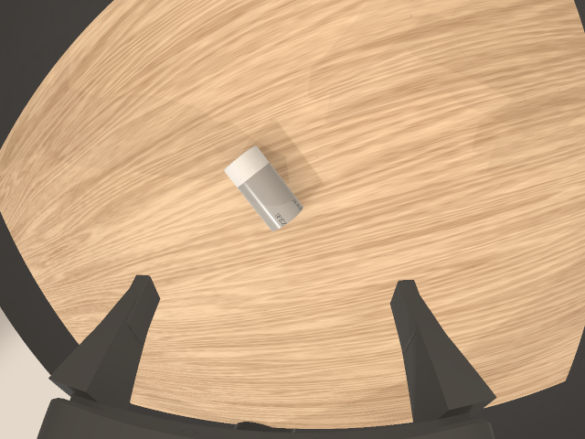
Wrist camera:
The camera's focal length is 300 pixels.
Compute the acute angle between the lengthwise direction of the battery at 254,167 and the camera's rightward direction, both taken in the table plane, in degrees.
52

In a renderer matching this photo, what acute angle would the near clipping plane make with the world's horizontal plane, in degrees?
28

